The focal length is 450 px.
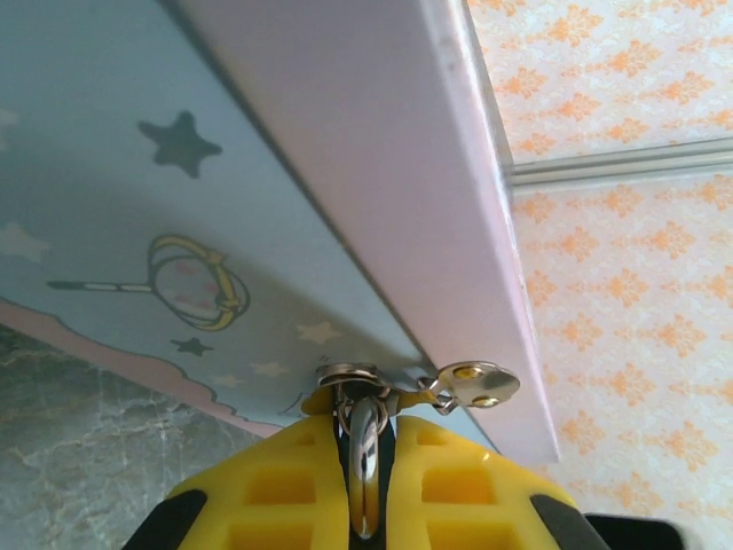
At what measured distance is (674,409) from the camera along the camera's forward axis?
1.933ft

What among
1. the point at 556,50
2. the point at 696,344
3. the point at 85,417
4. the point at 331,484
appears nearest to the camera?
the point at 331,484

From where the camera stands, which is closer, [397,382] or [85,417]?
[397,382]

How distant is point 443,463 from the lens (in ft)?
0.235

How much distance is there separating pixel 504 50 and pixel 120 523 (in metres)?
0.595

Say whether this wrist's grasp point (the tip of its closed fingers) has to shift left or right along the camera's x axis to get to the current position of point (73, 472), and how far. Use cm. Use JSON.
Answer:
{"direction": "left", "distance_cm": 6.9}

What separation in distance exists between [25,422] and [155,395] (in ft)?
0.107

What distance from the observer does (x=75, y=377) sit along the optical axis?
0.106 meters

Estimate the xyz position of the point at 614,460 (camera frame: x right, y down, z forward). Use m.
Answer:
(0.340, 0.246, 0.598)

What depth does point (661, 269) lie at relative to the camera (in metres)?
0.649

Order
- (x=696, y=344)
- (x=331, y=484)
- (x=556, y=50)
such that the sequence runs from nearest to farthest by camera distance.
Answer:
(x=331, y=484) → (x=556, y=50) → (x=696, y=344)

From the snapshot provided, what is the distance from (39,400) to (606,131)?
2.462ft

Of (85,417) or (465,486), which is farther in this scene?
(85,417)

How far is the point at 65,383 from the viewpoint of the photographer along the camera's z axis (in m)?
0.104

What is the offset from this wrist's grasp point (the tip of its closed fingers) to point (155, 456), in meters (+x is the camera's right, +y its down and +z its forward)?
(-0.059, 0.016, 0.032)

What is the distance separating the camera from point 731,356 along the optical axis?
22.90 inches

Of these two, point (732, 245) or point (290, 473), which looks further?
point (732, 245)

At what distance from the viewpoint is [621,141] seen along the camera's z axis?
67.9 cm

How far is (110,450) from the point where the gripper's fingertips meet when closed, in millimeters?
68

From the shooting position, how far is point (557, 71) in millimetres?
567

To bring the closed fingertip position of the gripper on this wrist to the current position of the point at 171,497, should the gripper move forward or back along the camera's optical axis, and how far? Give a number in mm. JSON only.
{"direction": "back", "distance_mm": 31}

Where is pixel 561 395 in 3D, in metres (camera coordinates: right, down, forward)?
(0.292, 0.174, 0.651)

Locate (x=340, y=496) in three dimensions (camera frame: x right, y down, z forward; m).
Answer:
(-0.003, 0.031, 0.062)

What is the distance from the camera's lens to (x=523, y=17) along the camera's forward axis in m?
0.498

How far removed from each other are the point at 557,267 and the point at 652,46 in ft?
1.059

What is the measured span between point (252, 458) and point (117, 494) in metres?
0.067

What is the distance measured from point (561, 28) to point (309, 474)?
1.923 feet
